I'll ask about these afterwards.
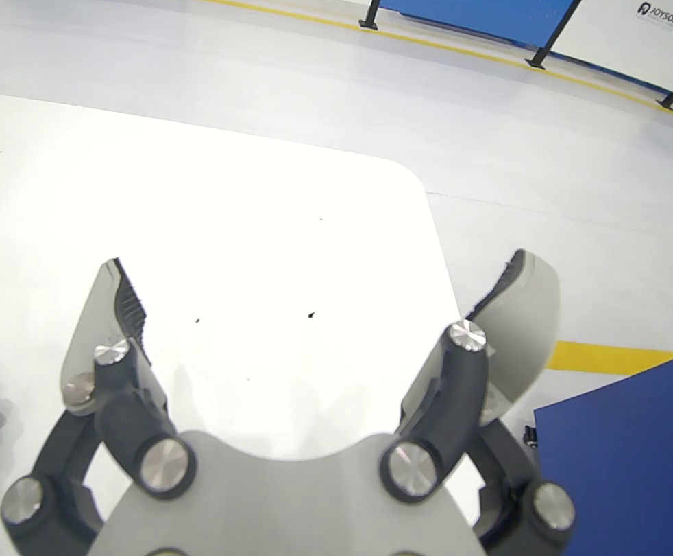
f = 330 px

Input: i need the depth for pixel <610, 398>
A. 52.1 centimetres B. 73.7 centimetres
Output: B.
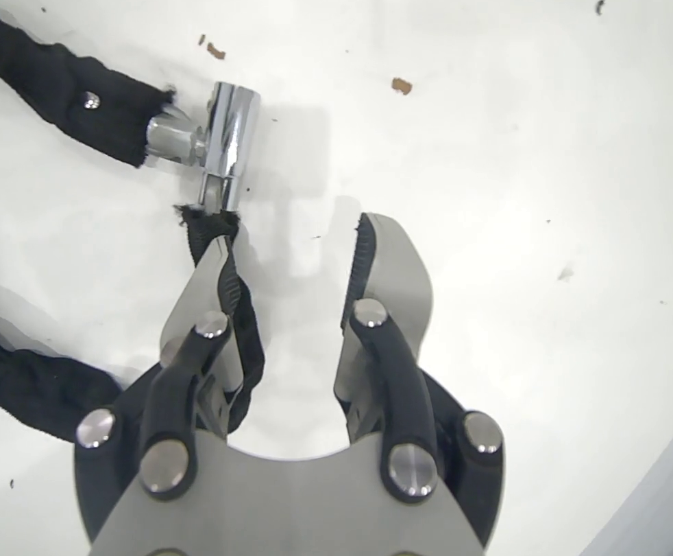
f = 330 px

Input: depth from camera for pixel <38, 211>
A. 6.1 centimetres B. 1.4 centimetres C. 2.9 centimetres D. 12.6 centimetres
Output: D.
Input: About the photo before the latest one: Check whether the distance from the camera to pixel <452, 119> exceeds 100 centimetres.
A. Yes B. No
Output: A.
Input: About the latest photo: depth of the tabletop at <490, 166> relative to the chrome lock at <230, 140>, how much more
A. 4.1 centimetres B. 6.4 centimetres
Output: A.
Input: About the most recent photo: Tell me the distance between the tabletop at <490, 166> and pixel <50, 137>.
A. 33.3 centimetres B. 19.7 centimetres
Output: B.
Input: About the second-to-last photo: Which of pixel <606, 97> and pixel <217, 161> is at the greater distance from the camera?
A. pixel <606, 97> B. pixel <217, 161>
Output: A.
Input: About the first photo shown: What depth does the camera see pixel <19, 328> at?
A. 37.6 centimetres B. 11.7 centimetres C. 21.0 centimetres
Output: C.
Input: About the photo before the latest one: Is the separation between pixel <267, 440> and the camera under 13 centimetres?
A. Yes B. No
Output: B.
